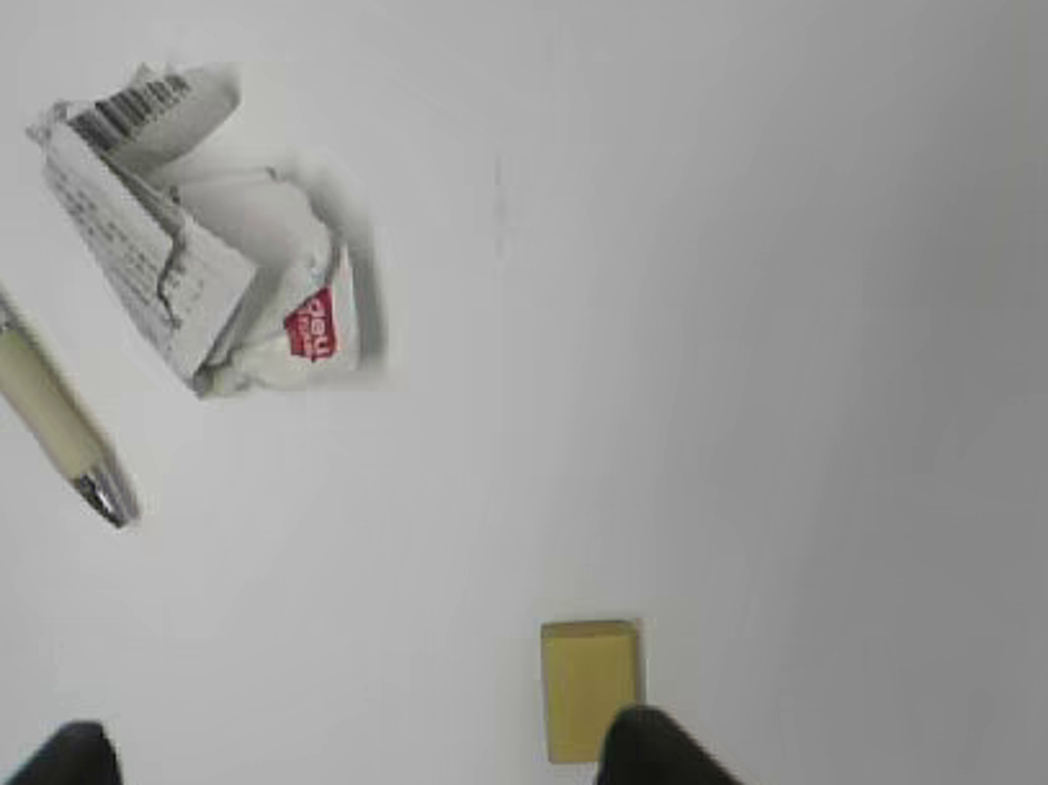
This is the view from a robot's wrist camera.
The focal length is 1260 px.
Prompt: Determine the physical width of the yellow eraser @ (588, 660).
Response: 2.2 cm.

